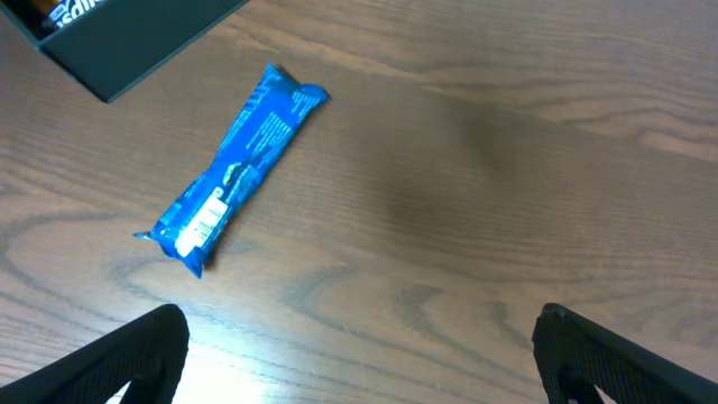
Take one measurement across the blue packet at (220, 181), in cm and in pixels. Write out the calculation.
True span ≈ 16.8 cm
Edge pixels: (168, 255), (293, 79)
Span in pixels = √((293 − 168)² + (255 − 79)²) = 216 px
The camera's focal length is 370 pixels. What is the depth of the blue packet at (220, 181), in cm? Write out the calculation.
Distance from the camera = focal length × true span / span in pixels = 370 × 16.8 / 216 = 28.8 cm
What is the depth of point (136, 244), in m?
0.29
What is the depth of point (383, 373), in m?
0.29
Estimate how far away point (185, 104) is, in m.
0.32
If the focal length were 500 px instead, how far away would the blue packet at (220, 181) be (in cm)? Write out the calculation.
Distance from the camera = focal length × true span / span in pixels = 500 × 16.8 / 216 = 38.9 cm
